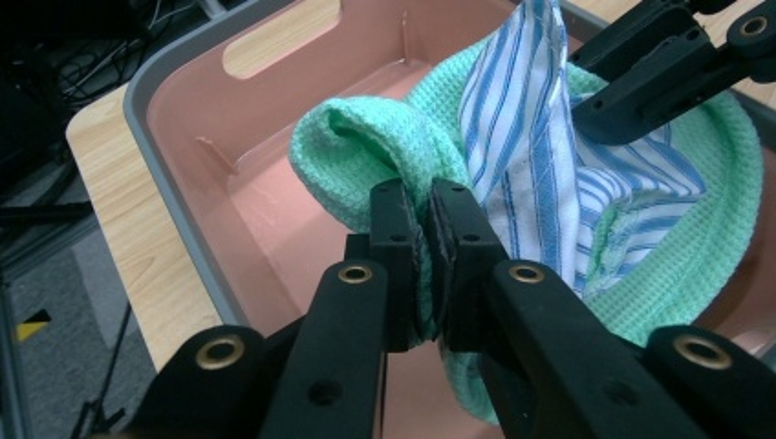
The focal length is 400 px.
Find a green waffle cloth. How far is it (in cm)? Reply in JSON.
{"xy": [366, 141], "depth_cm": 10.9}
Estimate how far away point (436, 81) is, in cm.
12.7
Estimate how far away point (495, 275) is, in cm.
7.4
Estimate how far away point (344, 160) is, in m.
0.112
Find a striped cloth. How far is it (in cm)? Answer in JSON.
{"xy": [559, 185], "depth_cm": 10.2}
